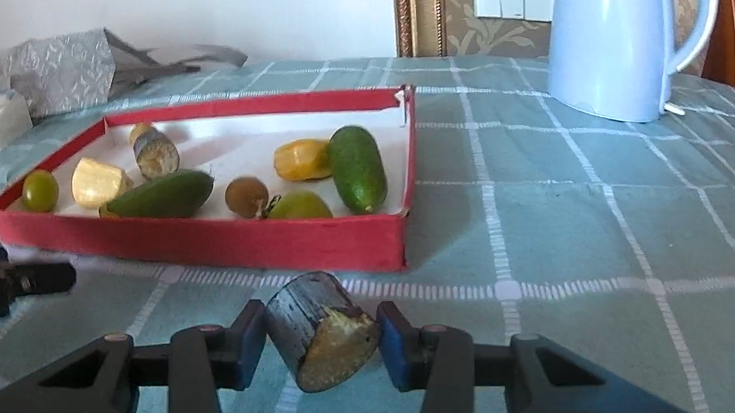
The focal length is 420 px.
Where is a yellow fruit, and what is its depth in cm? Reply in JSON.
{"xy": [303, 158], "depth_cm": 28.2}
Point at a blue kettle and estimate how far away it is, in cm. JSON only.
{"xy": [615, 53], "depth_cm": 33.1}
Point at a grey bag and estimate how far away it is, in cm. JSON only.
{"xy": [60, 73], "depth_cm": 55.9}
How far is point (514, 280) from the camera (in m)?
0.194
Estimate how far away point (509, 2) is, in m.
0.587
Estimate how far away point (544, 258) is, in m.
0.203
